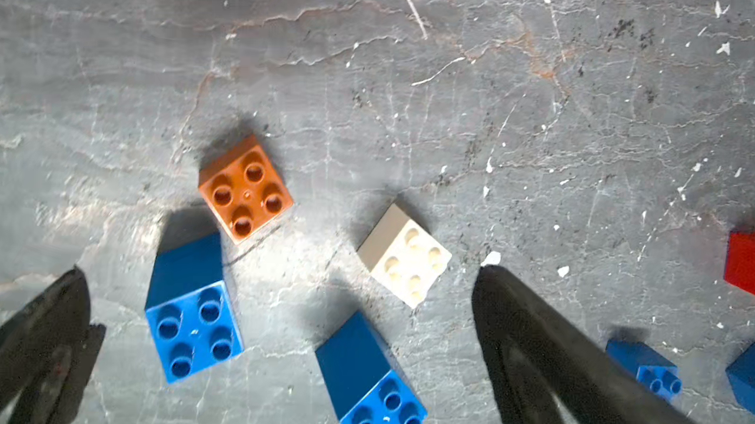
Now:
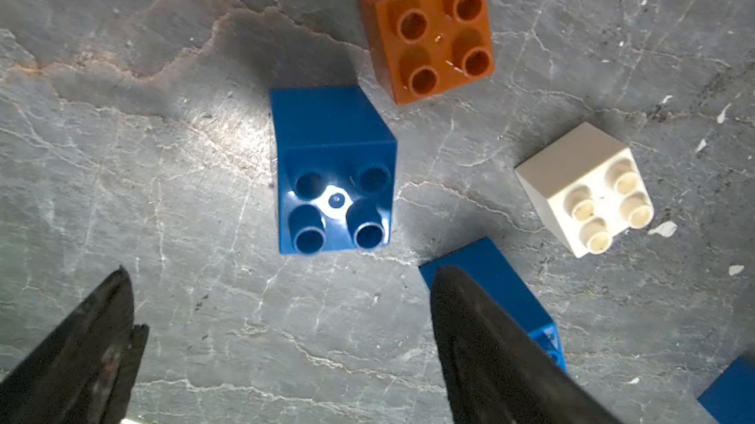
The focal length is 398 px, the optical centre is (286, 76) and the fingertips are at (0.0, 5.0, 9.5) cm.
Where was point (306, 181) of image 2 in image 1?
[166, 329]
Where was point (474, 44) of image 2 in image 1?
[268, 194]
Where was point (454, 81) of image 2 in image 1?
[263, 220]
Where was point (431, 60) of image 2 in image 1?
[245, 210]
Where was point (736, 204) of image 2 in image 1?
[534, 223]
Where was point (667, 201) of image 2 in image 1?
[482, 237]
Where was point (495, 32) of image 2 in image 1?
[302, 167]
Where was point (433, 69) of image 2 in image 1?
[245, 218]
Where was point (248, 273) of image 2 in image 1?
[179, 404]
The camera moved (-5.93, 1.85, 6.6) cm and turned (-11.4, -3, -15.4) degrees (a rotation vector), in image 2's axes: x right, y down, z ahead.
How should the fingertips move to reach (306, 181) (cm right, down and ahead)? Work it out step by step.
Match in image 1: (166, 329)
Lens distortion: small
Corrected for the turn = (166, 329) rotated by (11.4, 3, 15.4) degrees = (152, 194)
Parallax in x = 152 - 306 = -154 px
Pixels from centre = 152 - 286 = -134 px
Depth = (focal length * move right - pixels from centre * move ahead) / parallax = (398 * (-5.93) - (-134) * 6.6) / (-154) = (-2360.14 - (-884.4)) / (-154) = -1475.74 / (-154) = 9.6 cm
Right of the camera = (x - centre x) * depth / focal length = (306 - 286) * 9.6 / 398 = 0.5 cm
Down from the camera = (y - centre y) * depth / focal length = (181 - 76) * 9.6 / 398 = 2.5 cm
Offset = (right, down, depth) - fingertips = (0.5, 2.5, 9.6) - (0.0, 5.0, 9.5) = (0.5, -2.5, 0.1) cm
Between the fingers? no
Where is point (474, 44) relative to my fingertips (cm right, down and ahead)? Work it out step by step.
Match in image 1: (268, 194)
Lens distortion: small
Corrected for the turn = (268, 194) rotated by (11.4, 3, 15.4) degrees = (270, 106)
Parallax in x = 270 - 474 = -204 px
Pixels from centre = 270 - 286 = -16 px
Depth = (focal length * move right - pixels from centre * move ahead) / parallax = (398 * (-5.93) - (-16) * 6.6) / (-204) = (-2360.14 - (-105.6)) / (-204) = -2254.54 / (-204) = 11.1 cm
Right of the camera = (x - centre x) * depth / focal length = (474 - 286) * 11.1 / 398 = 5.2 cm
Down from the camera = (y - centre y) * depth / focal length = (44 - 76) * 11.1 / 398 = -0.9 cm
Offset = (right, down, depth) - fingertips = (5.2, -0.9, 11.1) - (0.0, 5.0, 9.5) = (5.2, -5.9, 1.6) cm
Between the fingers? no
